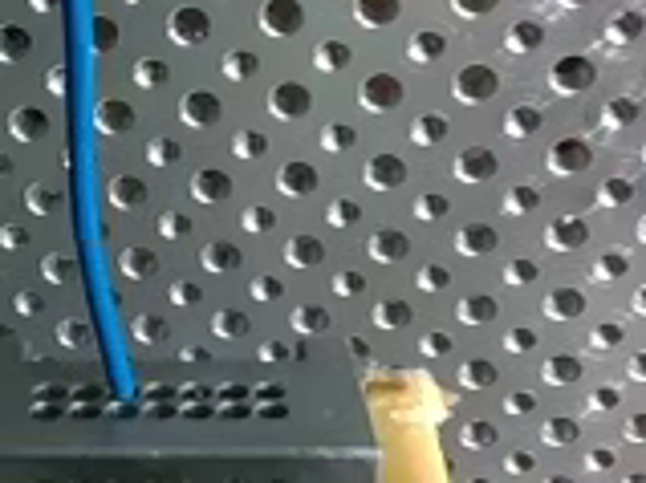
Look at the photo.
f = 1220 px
1. What's the distance to point x=38, y=338 from the camera position?
0.308 metres
2. How much distance separates the camera from the table at x=599, y=127?
0.281 metres
3. Going by depth from the camera, is point x=428, y=95 the nearer one relative to the connector at x=156, y=464? Reply YES or NO.
NO
4. Depth estimate for point x=266, y=79, please.
0.272 metres
